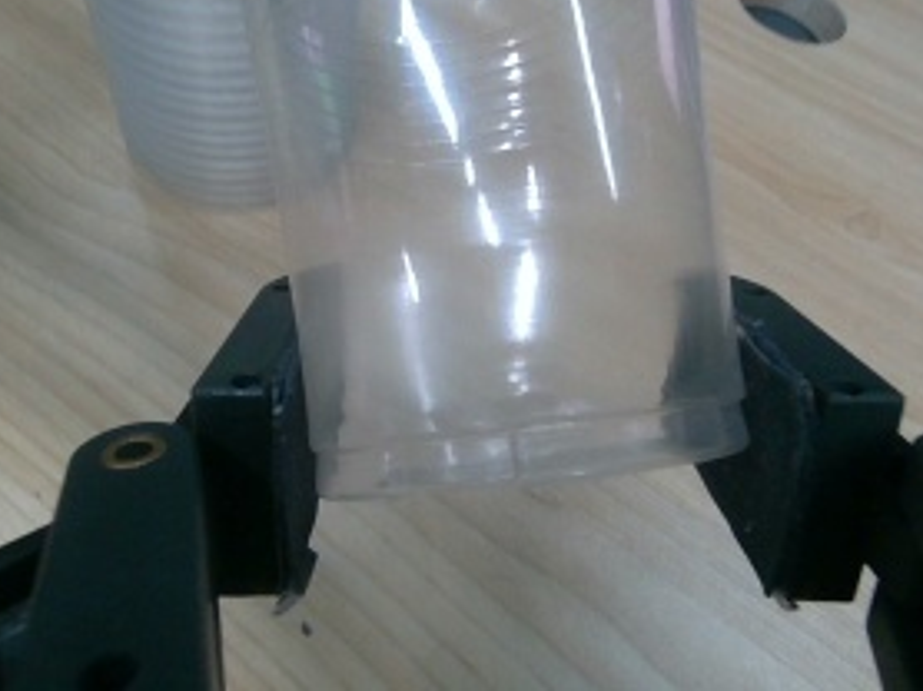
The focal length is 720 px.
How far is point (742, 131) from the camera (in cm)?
26.9
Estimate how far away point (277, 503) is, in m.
0.073
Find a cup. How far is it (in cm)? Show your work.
Position in the image: (476, 44)
Opposite edges: (279, 202), (701, 148)
Size in pixels = √((701 − 279)² + (202 − 148)²) = 425 px
Real size ≈ 4.8 cm
Distance from the camera = focal length × real size / size in pixels = 720 × 4.8 / 425 = 8.1 cm
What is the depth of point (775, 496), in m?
0.077
